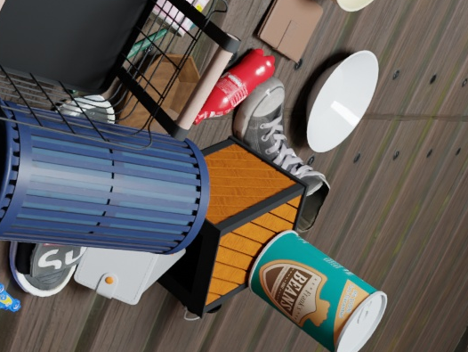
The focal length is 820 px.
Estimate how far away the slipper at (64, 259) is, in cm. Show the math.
Edge pixels: (98, 95), (32, 295)
True size across the view ≈ 23.7 cm
Apparent size = √((98 − 32)² + (295 − 95)²) = 211 px
Distance from the camera = focal length × true size ÷ apparent size = 820 × 23.7 ÷ 211 = 92.1 cm
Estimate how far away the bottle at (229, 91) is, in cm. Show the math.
Edge pixels: (194, 124), (270, 55)
True size across the view ≈ 13.3 cm
Apparent size = √((270 − 194)² + (124 − 55)²) = 103 px
Distance from the camera = focal length × true size ÷ apparent size = 820 × 13.3 ÷ 103 = 105.9 cm
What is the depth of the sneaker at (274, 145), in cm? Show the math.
Edge pixels: (250, 93), (312, 226)
True size across the view ≈ 20.7 cm
Apparent size = √((312 − 250)² + (226 − 93)²) = 147 px
Distance from the camera = focal length × true size ÷ apparent size = 820 × 20.7 ÷ 147 = 115.5 cm
